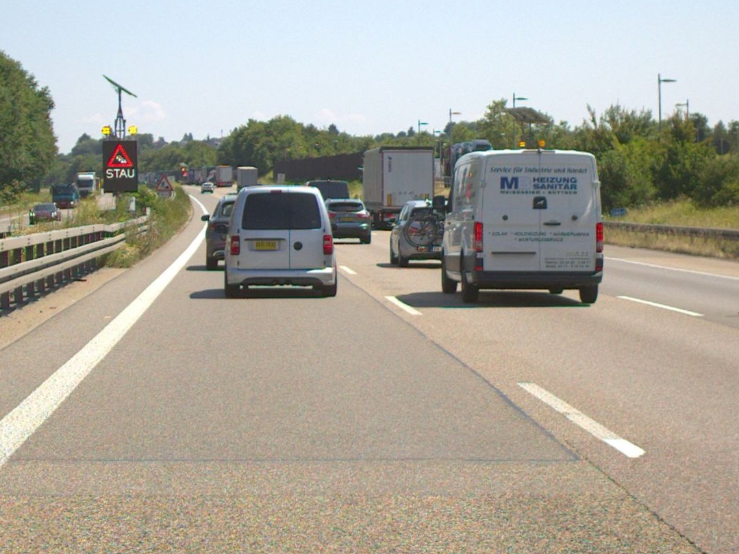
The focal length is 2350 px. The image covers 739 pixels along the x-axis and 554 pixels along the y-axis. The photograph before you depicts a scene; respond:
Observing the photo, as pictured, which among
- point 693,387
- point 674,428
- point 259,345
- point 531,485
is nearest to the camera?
point 531,485

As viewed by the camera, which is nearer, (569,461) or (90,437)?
(569,461)

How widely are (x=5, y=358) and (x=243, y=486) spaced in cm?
1041

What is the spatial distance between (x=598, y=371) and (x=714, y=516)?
9.76 metres

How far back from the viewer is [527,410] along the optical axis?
1739 cm

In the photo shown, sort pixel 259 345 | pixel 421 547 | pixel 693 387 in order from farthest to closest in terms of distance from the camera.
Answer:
pixel 259 345 → pixel 693 387 → pixel 421 547

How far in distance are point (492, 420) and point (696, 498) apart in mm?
4391

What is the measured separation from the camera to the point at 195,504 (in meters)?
11.9

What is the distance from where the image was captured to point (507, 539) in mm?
10710

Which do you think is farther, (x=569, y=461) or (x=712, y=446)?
(x=712, y=446)

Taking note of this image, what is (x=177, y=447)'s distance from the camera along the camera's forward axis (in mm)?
14572

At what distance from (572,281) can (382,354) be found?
1024 cm

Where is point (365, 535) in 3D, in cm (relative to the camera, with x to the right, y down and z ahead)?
(-2, 119, 1090)

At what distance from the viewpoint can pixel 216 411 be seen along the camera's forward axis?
17.1 meters

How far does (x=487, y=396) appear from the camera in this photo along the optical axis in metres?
18.6

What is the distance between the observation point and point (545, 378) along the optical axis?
20.3m

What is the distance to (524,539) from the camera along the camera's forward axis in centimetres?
1072

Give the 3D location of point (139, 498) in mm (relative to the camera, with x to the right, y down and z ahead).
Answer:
(-1189, 1138, 12129)

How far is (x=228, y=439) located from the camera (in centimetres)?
1518

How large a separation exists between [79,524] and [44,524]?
0.56ft

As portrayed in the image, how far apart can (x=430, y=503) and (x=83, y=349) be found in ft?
40.3

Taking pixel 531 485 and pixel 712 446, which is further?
pixel 712 446

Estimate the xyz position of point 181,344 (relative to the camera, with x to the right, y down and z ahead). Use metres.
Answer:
(-1.99, 0.72, 24.90)
